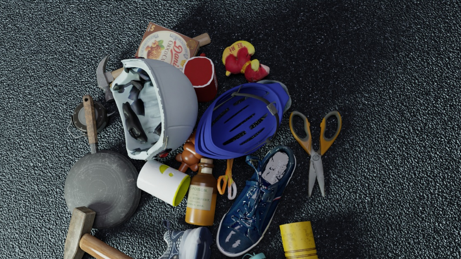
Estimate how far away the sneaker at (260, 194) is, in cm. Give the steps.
Edges: (278, 146), (230, 256)
True size across the view: about 27.3 cm
Size in pixels = sqrt((278 - 230)^2 + (256 - 146)^2) = 120 px
Focal length: about 380 px
Depth = focal length * true size / size in pixels = 380 * 27.3 / 120 = 86.5 cm
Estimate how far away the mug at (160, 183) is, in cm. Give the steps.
Edges: (140, 170), (186, 193)
True size across the view: about 12.5 cm
Size in pixels = sqrt((186 - 140)^2 + (193 - 170)^2) = 51 px
Depth = focal length * true size / size in pixels = 380 * 12.5 / 51 = 93.1 cm
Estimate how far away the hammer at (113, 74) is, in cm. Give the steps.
Edges: (104, 93), (207, 33)
True size across the view: about 32.7 cm
Size in pixels = sqrt((207 - 104)^2 + (93 - 33)^2) = 119 px
Depth = focal length * true size / size in pixels = 380 * 32.7 / 119 = 104.4 cm
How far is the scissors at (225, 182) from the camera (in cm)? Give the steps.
Edges: (227, 159), (231, 200)
True size across the view: about 10.0 cm
Size in pixels = sqrt((231 - 227)^2 + (200 - 159)^2) = 41 px
Depth = focal length * true size / size in pixels = 380 * 10.0 / 41 = 92.7 cm
